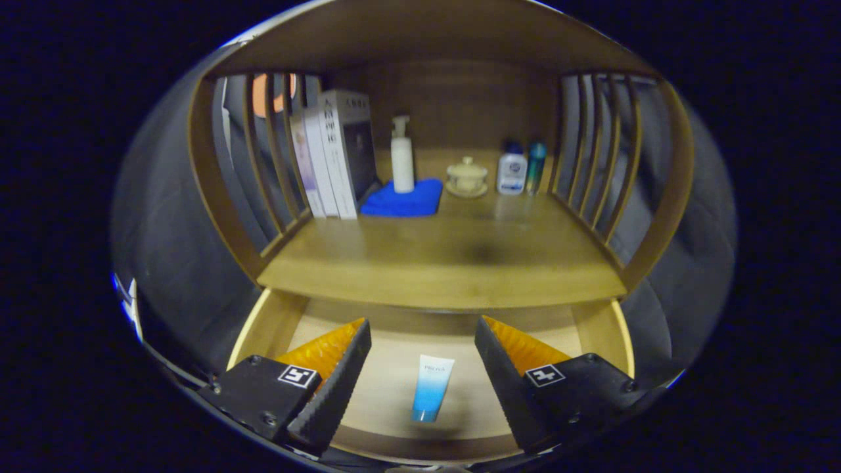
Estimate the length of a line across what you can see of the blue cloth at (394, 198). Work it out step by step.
Real size ≈ 14.2 cm
Opposite edges: (365, 201), (439, 196)
Size in the image = √((439 − 365)² + (201 − 196)²) = 74 px
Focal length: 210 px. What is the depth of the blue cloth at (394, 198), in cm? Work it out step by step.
Depth = focal length × real size ÷ size in the image = 210 × 14.2 ÷ 74 = 40.3 cm
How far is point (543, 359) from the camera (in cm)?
7.8
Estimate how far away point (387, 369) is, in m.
0.25
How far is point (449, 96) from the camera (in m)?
0.36
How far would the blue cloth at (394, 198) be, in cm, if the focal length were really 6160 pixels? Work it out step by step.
Depth = focal length × real size ÷ size in the image = 6160 × 14.2 ÷ 74 = 1182.1 cm
